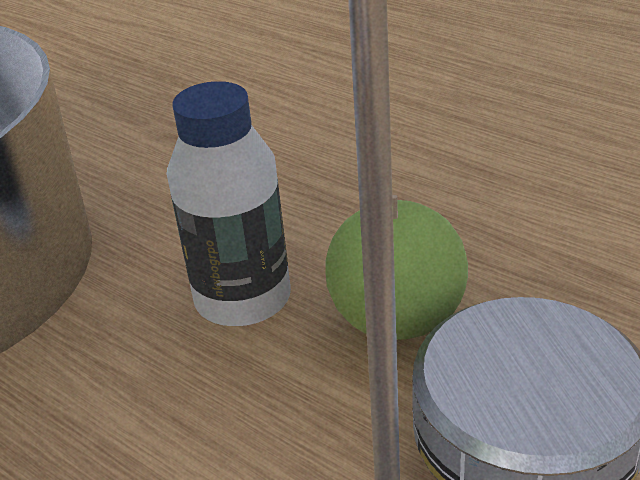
How much further from the camera does the bottle seen at column 227, row 207 appear to be than the can seen at column 527, row 395 (inches)? Leave out the unit. 2.0
What's the length of the vector from the can seen at column 527, row 395 to the surface at column 507, row 193 (inches)? Leave out the unit. 6.9
What distance is the surface at column 631, row 447 from the camera at (inches)? Leave out the unit. 11.7
Which one is closer to the lens, the surface at column 277, row 100 or the surface at column 22, row 286, in this image? surface at column 22, row 286
How far off is the bottle seen at column 227, row 207 from the surface at column 631, row 447 (inches)? Leave out the unit. 6.9
What depth does the camera see the surface at column 507, row 193 at (inches)? Leave out the unit. 18.4
